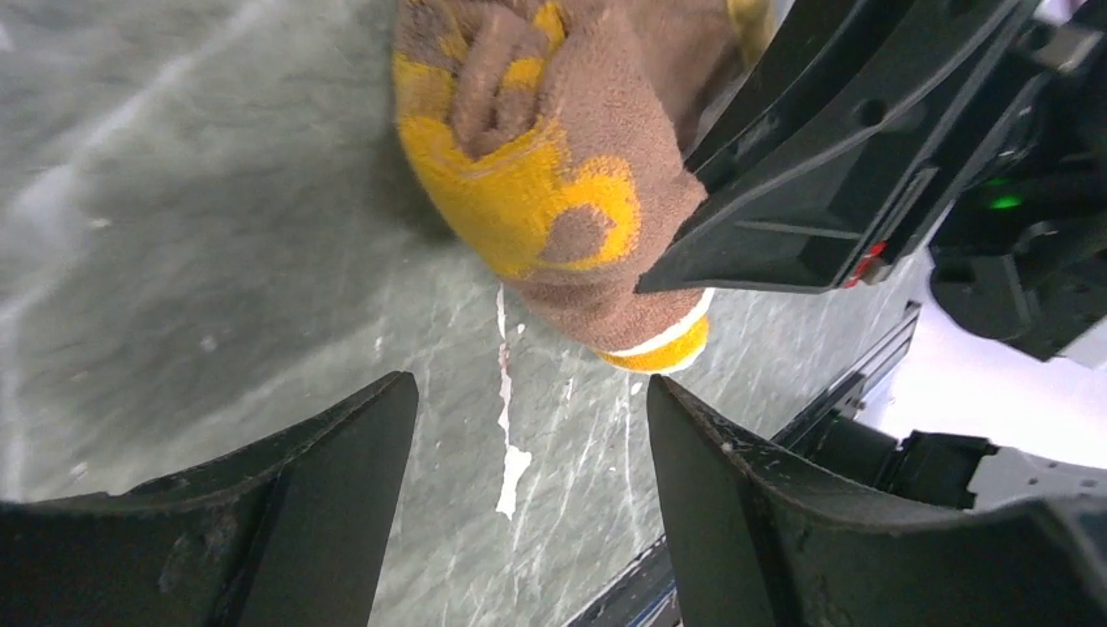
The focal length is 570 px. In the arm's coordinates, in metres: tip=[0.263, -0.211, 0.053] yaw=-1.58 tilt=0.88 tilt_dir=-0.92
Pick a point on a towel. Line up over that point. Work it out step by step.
Towel: at (555, 92)
Going straight down, the gripper lands at: (424, 326)
Offset right in the image ≈ 0.002 m
Offset up in the image ≈ 0.072 m
Image right, in the arm's axes = (cos(yaw), sin(yaw)) = (cos(-1.58), sin(-1.58)) = (-0.009, -1.000)
Image up, in the arm's axes = (-sin(yaw), cos(yaw)) = (1.000, -0.009)
Move = offset right × image right + offset up × image up = 0.002 × (-0.009, -1.000) + 0.072 × (1.000, -0.009) = (0.072, -0.003) m
New position = tip + move = (0.263, -0.211) + (0.072, -0.003) = (0.335, -0.214) m
Distance to move = √(0.072² + (-0.003)²) = 0.072 m
Lined up already (within 0.02 m)? 0.072 ≥ 0.02, so no
